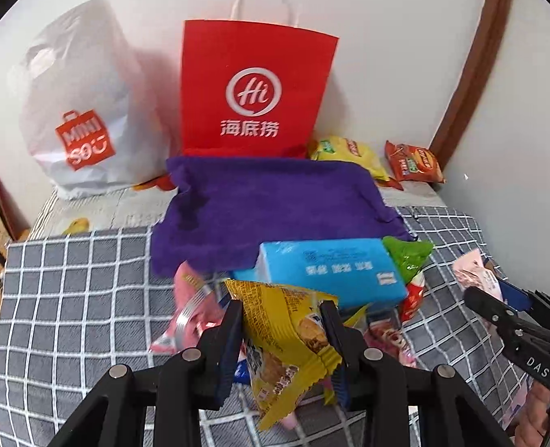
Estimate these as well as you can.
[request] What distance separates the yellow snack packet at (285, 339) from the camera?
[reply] I'd estimate 0.083 m.
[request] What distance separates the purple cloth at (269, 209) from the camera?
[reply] I'd estimate 0.383 m.
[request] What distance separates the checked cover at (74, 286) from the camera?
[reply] I'd estimate 0.230 m.
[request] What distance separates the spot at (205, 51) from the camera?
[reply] I'd estimate 0.286 m.
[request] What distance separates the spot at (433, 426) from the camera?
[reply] I'd estimate 0.041 m.
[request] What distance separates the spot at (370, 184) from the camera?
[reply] I'd estimate 0.432 m.
